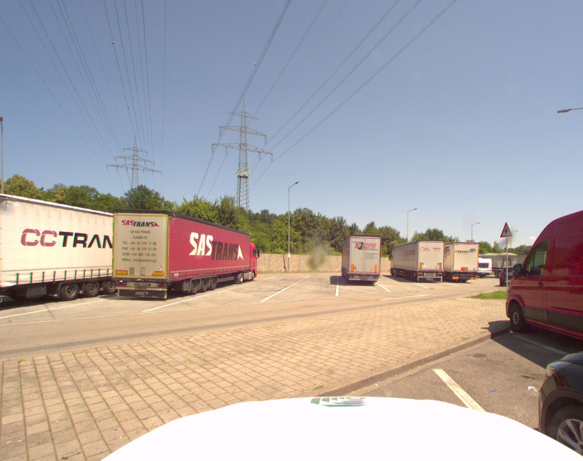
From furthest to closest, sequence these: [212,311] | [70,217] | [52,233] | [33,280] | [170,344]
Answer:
[70,217], [52,233], [33,280], [212,311], [170,344]

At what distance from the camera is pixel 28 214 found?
1403cm

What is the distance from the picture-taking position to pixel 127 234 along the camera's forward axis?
16.2m

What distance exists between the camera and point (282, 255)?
4903cm

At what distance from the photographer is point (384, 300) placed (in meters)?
14.8

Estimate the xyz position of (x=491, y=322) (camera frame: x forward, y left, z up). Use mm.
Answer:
(7950, -5172, -2318)

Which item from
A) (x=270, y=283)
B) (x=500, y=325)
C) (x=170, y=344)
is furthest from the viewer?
(x=270, y=283)

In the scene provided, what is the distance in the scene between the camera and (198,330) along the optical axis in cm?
842

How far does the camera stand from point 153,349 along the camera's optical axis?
5.87 m

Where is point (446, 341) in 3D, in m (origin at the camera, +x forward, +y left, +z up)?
(6.15, -3.08, -2.16)

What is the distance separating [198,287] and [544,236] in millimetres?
16607

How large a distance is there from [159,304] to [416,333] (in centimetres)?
1141

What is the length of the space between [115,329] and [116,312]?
4.10 metres

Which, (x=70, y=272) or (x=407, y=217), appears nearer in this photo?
(x=70, y=272)

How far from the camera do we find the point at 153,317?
11118mm

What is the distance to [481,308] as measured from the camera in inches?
417

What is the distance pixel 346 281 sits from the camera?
102ft

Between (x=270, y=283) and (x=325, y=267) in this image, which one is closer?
(x=270, y=283)

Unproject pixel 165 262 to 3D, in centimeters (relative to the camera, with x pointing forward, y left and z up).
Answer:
(1544, 538, -141)

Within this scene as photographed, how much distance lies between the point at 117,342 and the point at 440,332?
6708 millimetres

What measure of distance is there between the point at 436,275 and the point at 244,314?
24521 millimetres

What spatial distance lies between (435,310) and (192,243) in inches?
499

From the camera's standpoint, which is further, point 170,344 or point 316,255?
point 316,255
